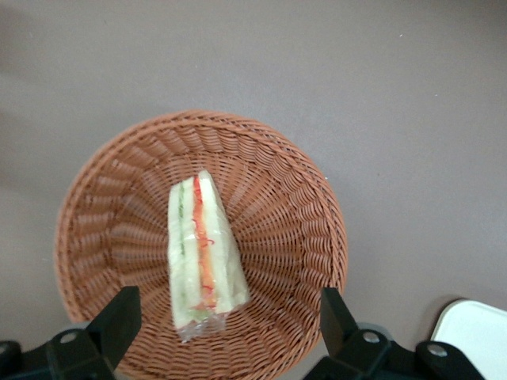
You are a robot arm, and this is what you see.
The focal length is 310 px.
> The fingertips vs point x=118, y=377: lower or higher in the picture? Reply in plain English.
The fingertips are higher in the picture.
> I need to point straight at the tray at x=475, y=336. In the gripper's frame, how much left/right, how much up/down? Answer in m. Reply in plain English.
The sideways and vertical offset from the gripper's axis to the tray at x=475, y=336 is 0.280 m to the right and 0.154 m down.
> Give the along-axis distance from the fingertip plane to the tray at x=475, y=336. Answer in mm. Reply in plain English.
Projected onto the approach axis, the distance from the fingertips to the tray at x=475, y=336 comes to 184 mm.
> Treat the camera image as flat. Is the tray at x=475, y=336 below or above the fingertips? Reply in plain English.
The tray at x=475, y=336 appears below the fingertips in the camera image.
